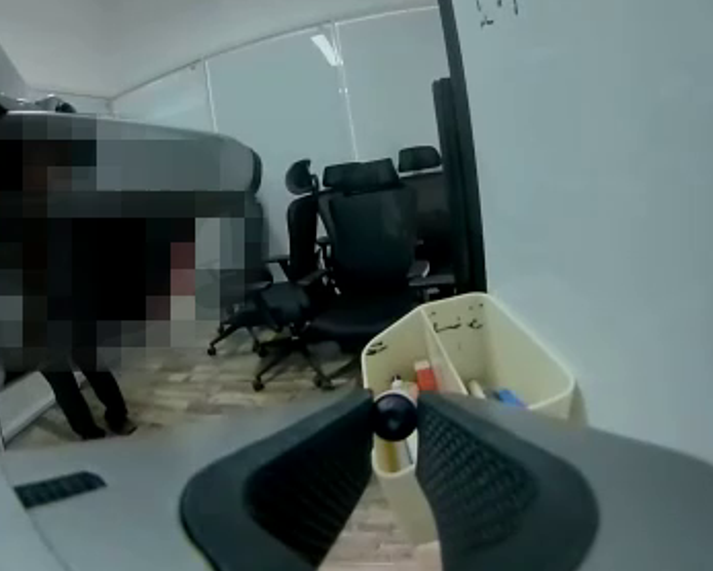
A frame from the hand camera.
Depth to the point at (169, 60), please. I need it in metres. Its depth is about 1.99 m.
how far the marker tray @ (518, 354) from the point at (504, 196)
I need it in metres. Around 0.10 m, point to point.
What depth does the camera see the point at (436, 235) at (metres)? 2.05 m, roughly.
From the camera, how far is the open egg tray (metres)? I'd need a view that shows the open egg tray, and this one doesn't.
